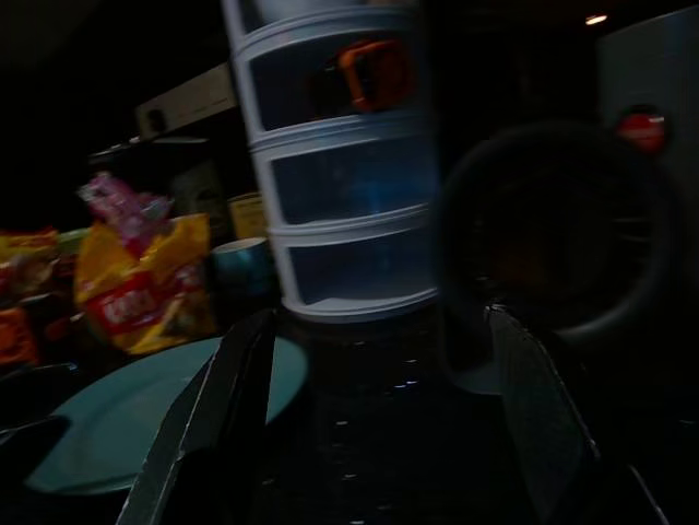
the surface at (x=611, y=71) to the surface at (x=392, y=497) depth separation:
170mm.
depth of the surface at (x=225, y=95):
894mm.
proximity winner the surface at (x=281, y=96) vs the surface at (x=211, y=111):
The surface at (x=281, y=96).
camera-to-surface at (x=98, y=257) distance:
540mm.
